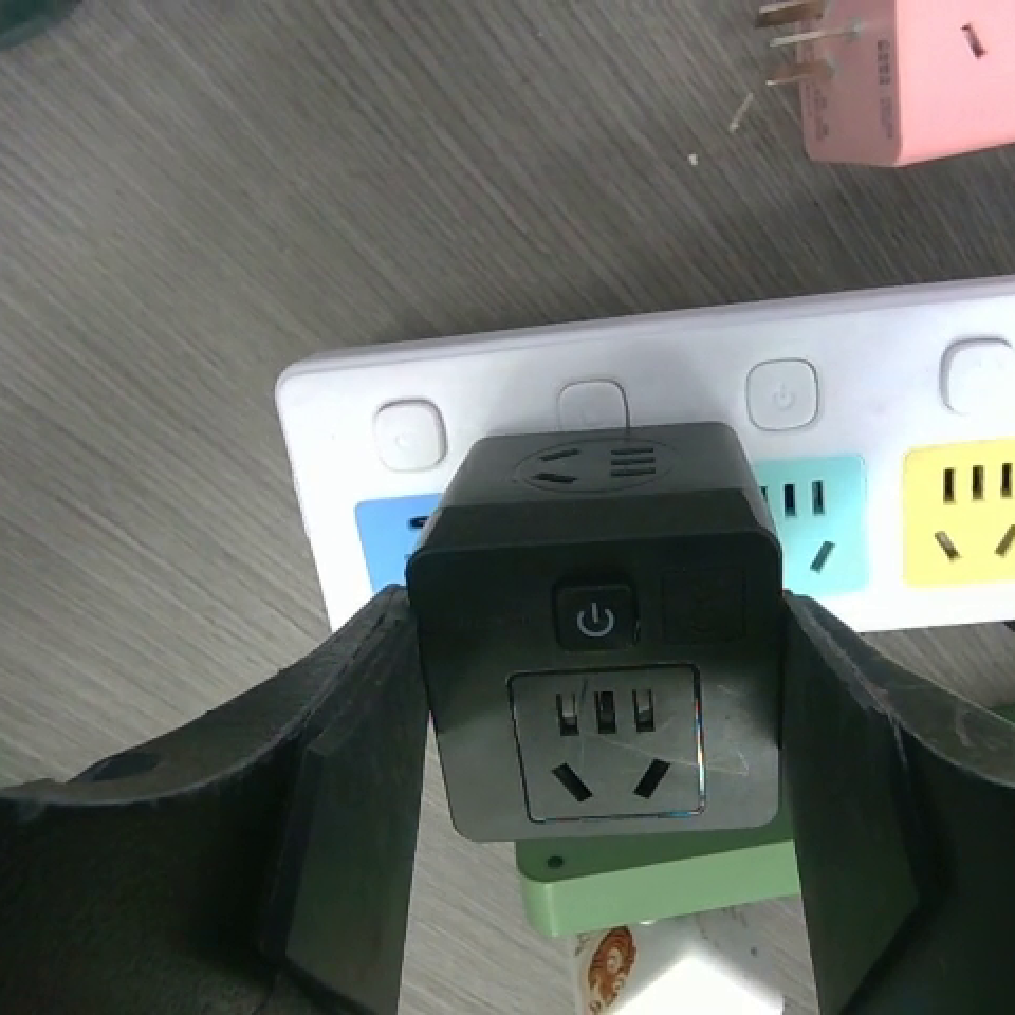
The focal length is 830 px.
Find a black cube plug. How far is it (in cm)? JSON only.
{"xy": [593, 571], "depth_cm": 13.0}
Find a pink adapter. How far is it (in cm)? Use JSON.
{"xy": [908, 83], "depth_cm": 17.4}
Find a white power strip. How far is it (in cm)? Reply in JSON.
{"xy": [851, 392], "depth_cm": 18.1}
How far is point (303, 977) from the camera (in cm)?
8.3
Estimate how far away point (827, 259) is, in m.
0.247
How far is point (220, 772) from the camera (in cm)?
6.9
